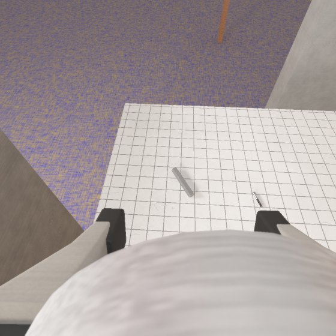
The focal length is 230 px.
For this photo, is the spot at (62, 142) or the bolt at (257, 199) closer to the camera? Depth-wise, of the spot at (62, 142) and the bolt at (257, 199), the nearer is the bolt at (257, 199).
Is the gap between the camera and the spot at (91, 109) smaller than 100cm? Nope
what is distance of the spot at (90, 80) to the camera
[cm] From the lens, the spot at (90, 80) is about 210.8cm away.
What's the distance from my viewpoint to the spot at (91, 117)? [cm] From the viewpoint of this photo, the spot at (91, 117) is 180.1cm away.
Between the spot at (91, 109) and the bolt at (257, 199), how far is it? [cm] The actual distance between the bolt at (257, 199) and the spot at (91, 109) is close to 180.2cm.
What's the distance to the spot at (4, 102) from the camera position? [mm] The depth of the spot at (4, 102) is 1909mm.
